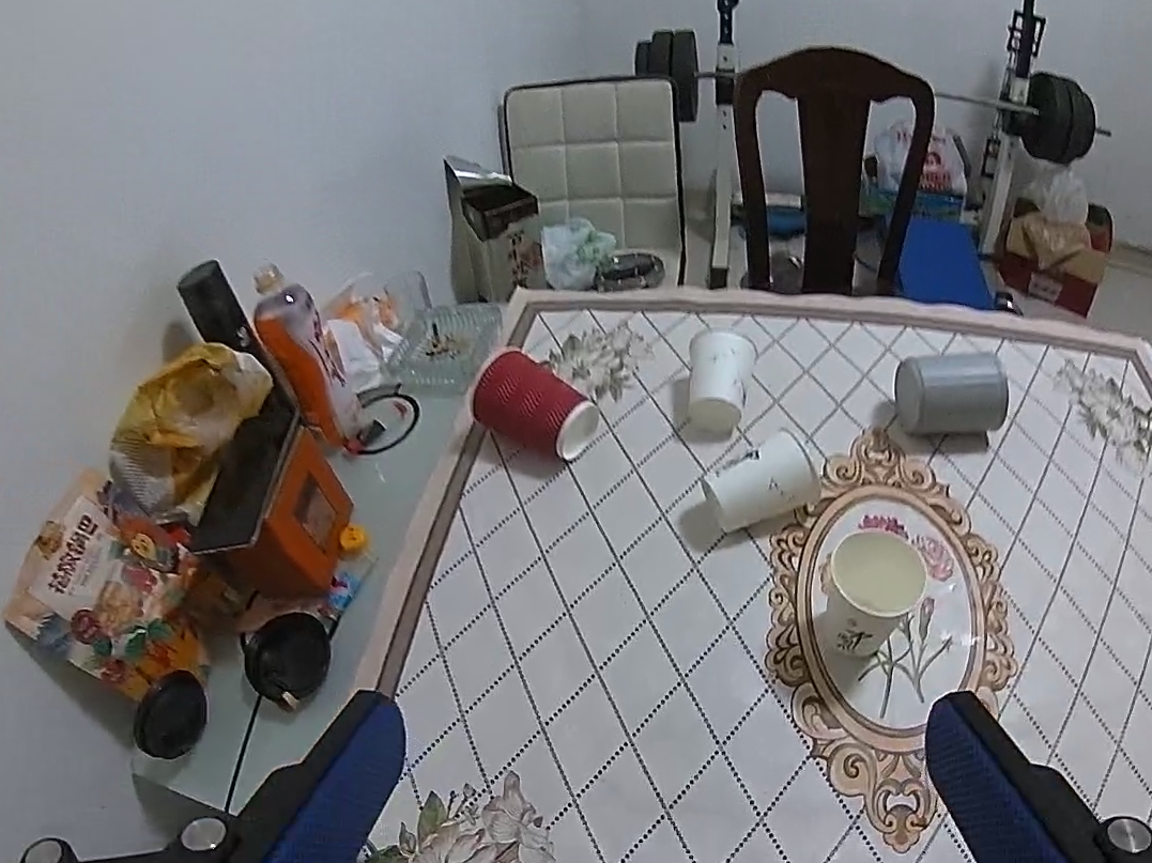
Q: Which half of the photo, left or right, would you crop off to get rid of the grey cup at (953, 393)?
A: right
Q: Scanning the image right to left, which of the red ribbed cup at (534, 404) or the grey cup at (953, 393) would the arm reach last?
A: the red ribbed cup
Q: In the camera image, which way should you move to go from the white paper cup at (873, 592) toward the red ribbed cup at (534, 404), left or right?
A: left
